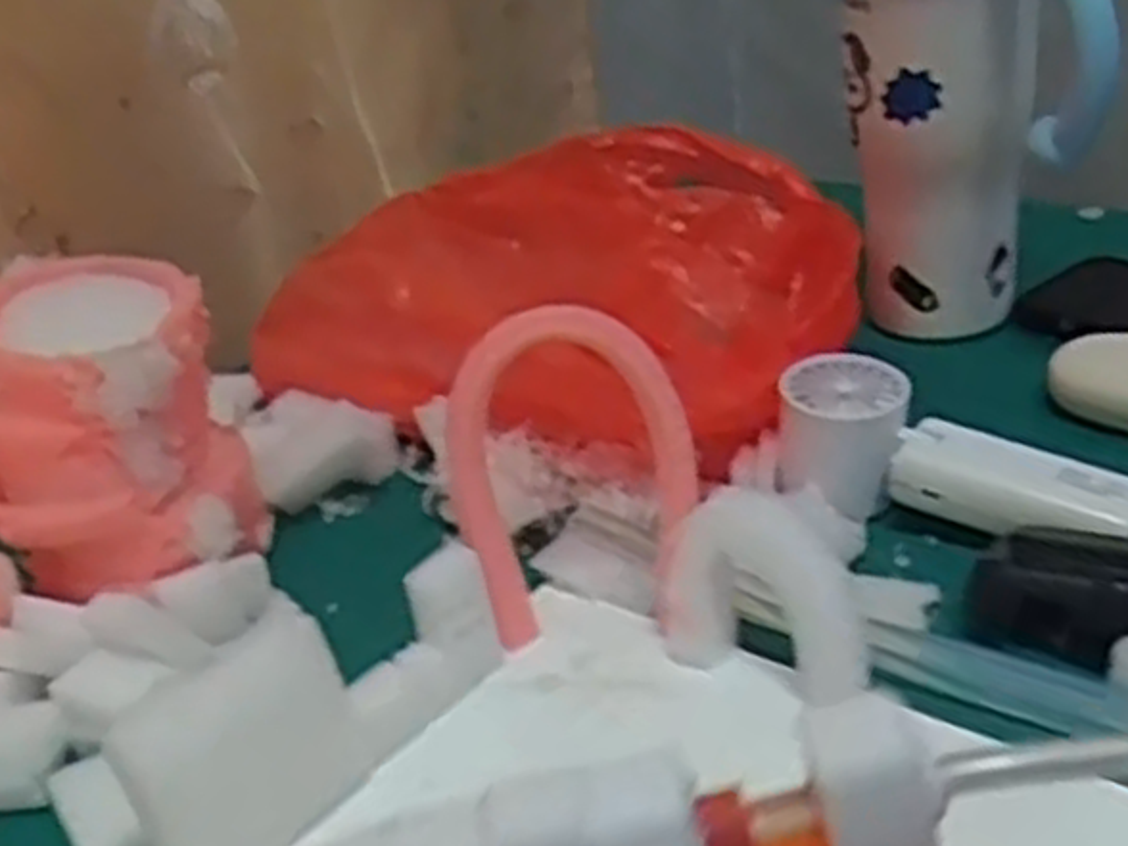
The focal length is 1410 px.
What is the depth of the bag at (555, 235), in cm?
67.7
